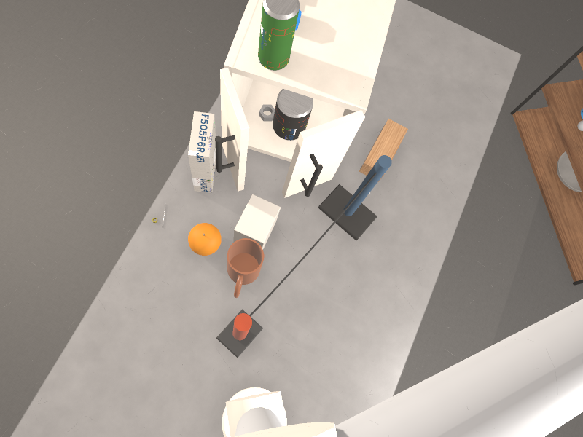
The distance between the lens and the box @ (202,151) is 89.0 centimeters.
The distance between the lens and the nut @ (264,116) is 109.6 centimeters.
The distance between the lens and the mug @ (244,261) is 102.4 centimeters.
